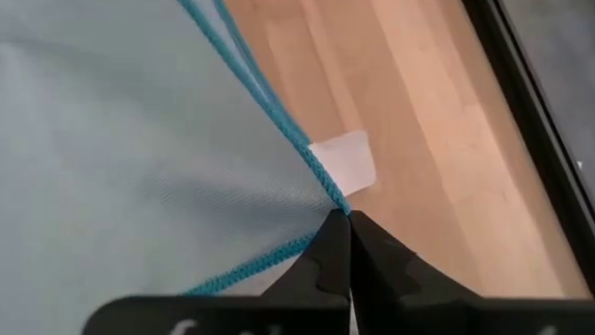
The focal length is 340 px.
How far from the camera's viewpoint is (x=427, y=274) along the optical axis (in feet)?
0.211

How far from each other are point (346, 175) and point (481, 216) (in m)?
0.114

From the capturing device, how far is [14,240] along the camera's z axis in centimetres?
15.1

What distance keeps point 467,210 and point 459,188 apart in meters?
0.017

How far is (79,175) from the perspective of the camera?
6.49 inches

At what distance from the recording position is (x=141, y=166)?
6.58 inches

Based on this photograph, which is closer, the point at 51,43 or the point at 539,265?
the point at 51,43

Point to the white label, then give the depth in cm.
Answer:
[348,162], 21.9 cm

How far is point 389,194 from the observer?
0.224 m

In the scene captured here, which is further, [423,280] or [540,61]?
[540,61]

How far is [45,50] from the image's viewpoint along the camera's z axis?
0.174 m

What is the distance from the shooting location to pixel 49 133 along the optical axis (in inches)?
6.53

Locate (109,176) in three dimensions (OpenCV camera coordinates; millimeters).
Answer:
(-91, 4, 167)

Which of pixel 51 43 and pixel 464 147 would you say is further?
pixel 464 147

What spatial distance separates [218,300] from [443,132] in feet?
0.828

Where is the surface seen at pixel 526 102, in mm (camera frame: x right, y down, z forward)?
(192, -54, 274)

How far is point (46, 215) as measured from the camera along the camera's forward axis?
0.516 feet

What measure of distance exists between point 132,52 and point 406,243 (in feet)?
0.645
